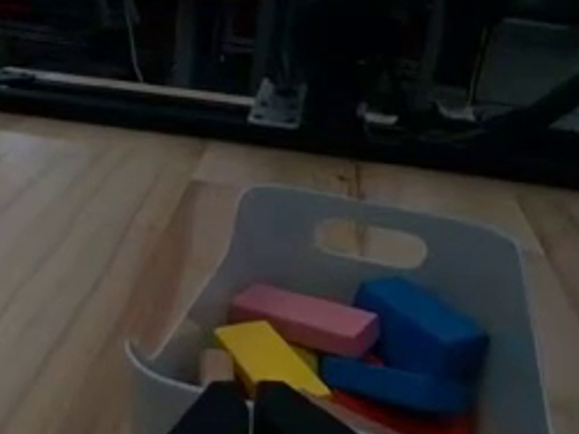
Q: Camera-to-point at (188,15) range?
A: approximately 3.03 m
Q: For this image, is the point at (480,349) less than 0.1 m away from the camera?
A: no
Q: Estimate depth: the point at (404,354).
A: approximately 0.36 m
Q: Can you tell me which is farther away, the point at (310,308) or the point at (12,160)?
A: the point at (12,160)
